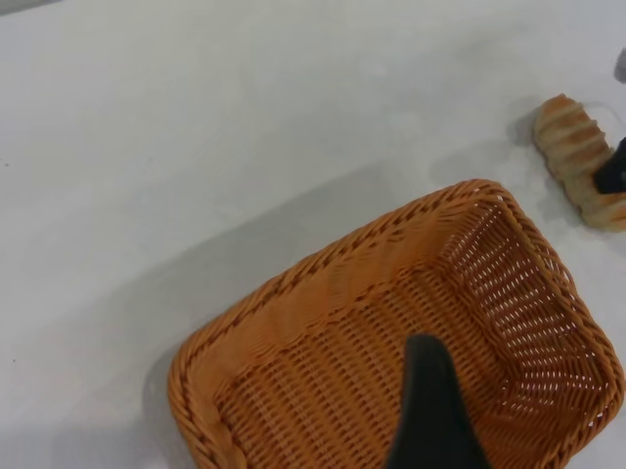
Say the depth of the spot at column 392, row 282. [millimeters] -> About 486 mm
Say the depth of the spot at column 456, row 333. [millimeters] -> About 489 mm
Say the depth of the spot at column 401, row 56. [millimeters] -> About 590 mm
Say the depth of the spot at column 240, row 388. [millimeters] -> About 425 mm
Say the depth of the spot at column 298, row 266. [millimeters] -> About 389 mm
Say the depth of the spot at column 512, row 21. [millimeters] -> About 657 mm
